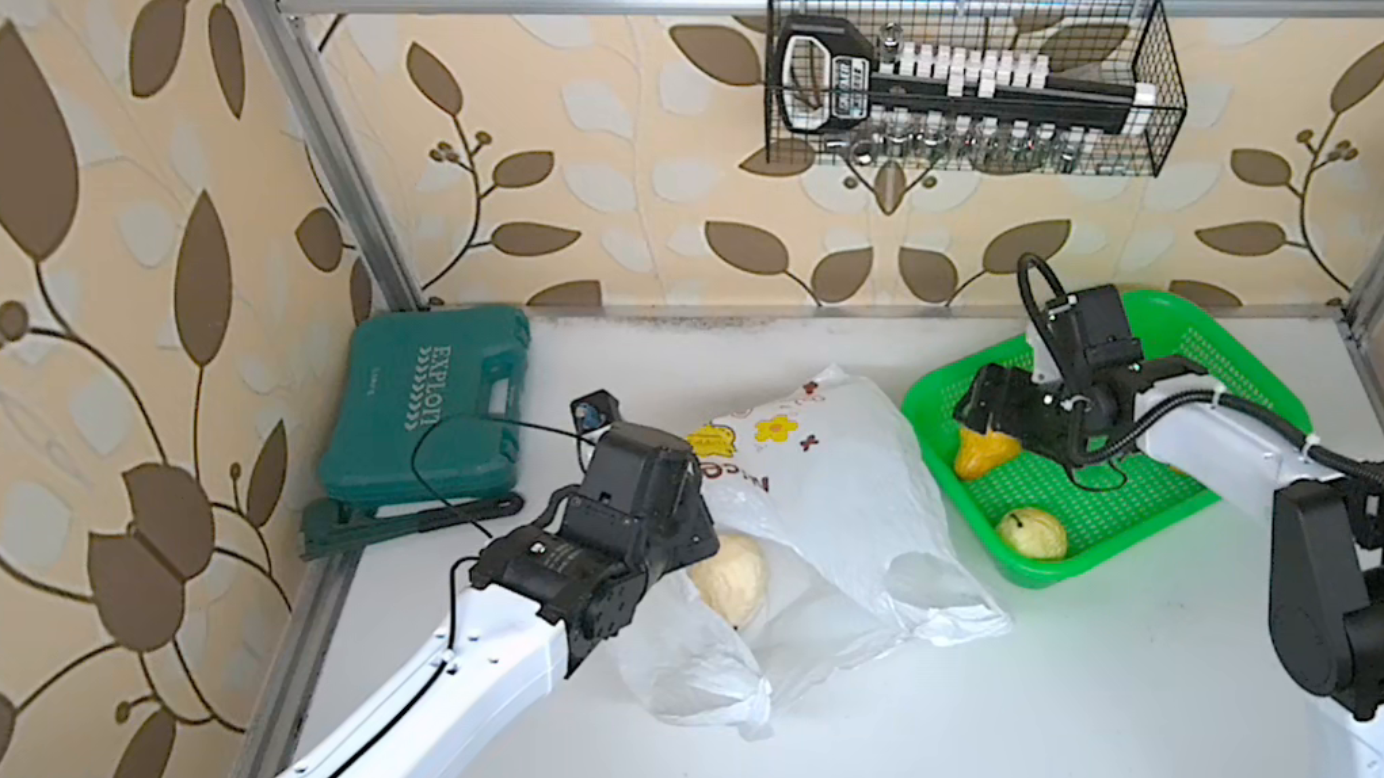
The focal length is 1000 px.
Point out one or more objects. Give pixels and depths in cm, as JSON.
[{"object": "green plastic tool case", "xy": [427, 408], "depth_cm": 108.2}]
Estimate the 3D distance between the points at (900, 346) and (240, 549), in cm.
73.5
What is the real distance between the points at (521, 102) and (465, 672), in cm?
73.1
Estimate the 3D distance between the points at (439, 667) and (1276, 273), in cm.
107.8
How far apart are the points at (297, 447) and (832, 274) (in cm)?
62.8
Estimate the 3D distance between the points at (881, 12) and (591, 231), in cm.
44.4
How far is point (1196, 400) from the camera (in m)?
0.71
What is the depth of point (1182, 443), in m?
0.73
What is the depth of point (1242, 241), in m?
1.20
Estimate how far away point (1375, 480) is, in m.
0.59
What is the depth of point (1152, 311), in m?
1.12
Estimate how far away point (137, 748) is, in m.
0.80
